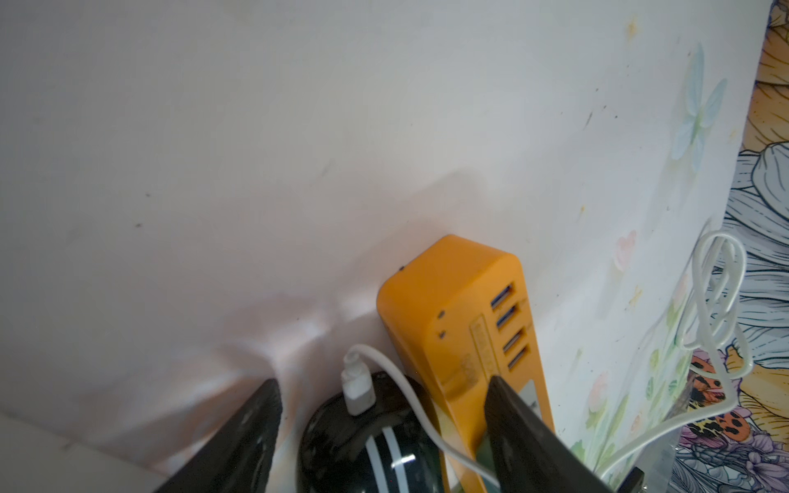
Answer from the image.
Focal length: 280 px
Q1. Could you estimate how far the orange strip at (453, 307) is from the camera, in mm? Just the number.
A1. 94

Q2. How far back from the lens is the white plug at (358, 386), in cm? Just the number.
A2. 9.8

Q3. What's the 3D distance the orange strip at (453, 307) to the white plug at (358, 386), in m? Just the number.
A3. 0.043

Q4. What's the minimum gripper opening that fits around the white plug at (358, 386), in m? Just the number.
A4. 0.011

